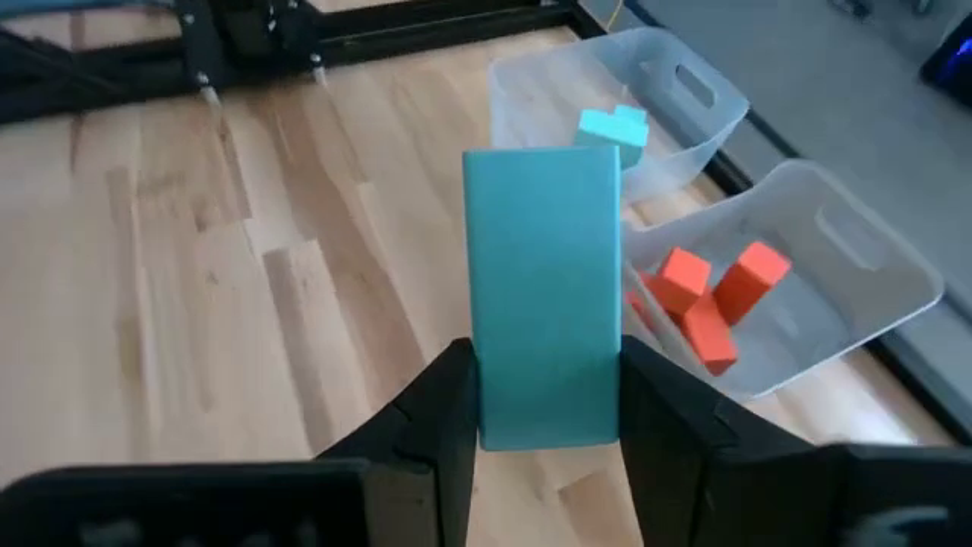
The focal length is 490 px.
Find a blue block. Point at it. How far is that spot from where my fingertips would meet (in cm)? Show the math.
Where the fingertips would meet: pixel (542, 358), depth ≈ 10.9 cm
Blue block: pixel (541, 190), depth ≈ 9.6 cm
Forward = object depth - fingertip depth = 9.6 - 10.9 = -1.3 cm
Right of the fingertips ≈ -0.2 cm
Down from the fingertips ≈ -3.5 cm
Total distance = √(forward² + right² + down²) = √((-1.3)² + (-0.2)² + (-3.5)²) = 3.7 cm
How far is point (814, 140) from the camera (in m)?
1.99
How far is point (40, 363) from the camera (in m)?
0.33
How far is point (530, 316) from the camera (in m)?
0.10
